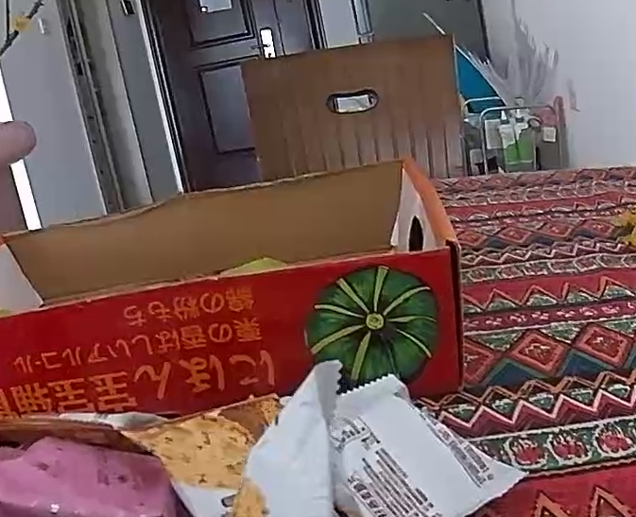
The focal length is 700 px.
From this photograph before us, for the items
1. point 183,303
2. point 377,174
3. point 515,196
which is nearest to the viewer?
point 183,303

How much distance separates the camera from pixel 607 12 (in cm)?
152.2

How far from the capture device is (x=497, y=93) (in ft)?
7.736

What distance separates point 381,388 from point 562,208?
40.0 cm

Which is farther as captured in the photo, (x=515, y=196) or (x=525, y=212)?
(x=515, y=196)

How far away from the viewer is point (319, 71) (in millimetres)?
1288

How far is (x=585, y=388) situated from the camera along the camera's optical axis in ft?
0.969

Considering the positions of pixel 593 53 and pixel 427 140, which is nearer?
pixel 427 140

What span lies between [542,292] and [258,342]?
7.76 inches

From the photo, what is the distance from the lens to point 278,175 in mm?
1304

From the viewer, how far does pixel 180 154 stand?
15.911 ft

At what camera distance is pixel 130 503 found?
219 mm

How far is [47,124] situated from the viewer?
305.5 cm

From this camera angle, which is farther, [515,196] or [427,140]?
[427,140]

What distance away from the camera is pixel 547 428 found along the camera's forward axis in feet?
0.887

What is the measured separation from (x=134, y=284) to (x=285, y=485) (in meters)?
0.442

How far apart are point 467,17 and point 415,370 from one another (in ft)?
9.819

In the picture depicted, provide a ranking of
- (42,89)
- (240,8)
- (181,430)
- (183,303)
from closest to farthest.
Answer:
(181,430)
(183,303)
(42,89)
(240,8)

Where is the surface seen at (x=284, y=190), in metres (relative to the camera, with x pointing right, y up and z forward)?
(-0.023, 0.050, 0.508)

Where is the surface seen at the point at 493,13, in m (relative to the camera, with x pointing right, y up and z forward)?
(0.726, 1.054, 2.770)

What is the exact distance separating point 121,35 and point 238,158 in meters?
1.237

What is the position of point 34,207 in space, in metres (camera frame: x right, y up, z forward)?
(-1.179, 0.259, 2.814)

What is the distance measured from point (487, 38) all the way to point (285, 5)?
2.084 m
